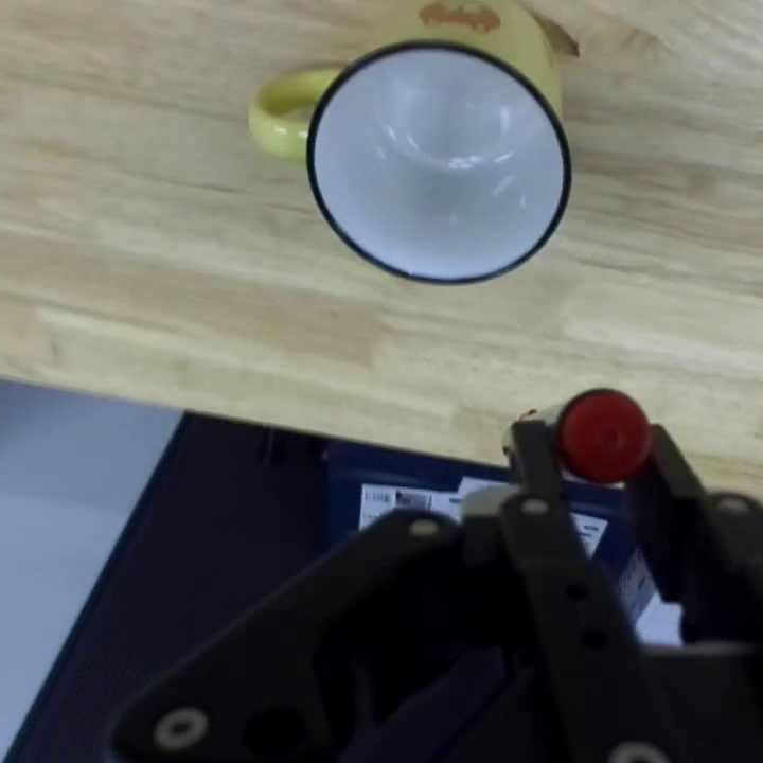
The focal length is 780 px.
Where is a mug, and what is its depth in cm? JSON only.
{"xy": [432, 149], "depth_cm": 35.3}
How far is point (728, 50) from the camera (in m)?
0.325
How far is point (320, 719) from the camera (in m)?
0.085
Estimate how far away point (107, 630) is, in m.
1.013
